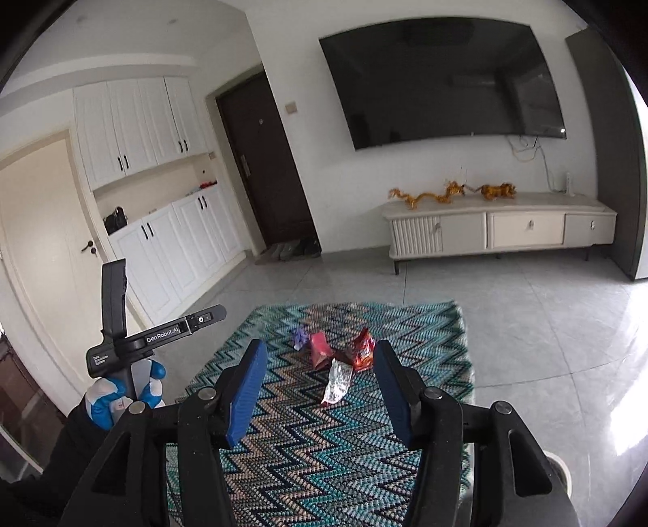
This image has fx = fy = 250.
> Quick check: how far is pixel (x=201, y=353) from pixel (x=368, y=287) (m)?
My estimate is 1.170 metres.
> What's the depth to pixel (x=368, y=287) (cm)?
Approximately 154.7 centimetres.
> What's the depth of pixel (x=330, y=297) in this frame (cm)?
157.8 centimetres.
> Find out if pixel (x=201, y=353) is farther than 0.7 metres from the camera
yes
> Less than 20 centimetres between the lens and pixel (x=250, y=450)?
no
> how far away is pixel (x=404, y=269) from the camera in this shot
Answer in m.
The depth is 1.604 metres.
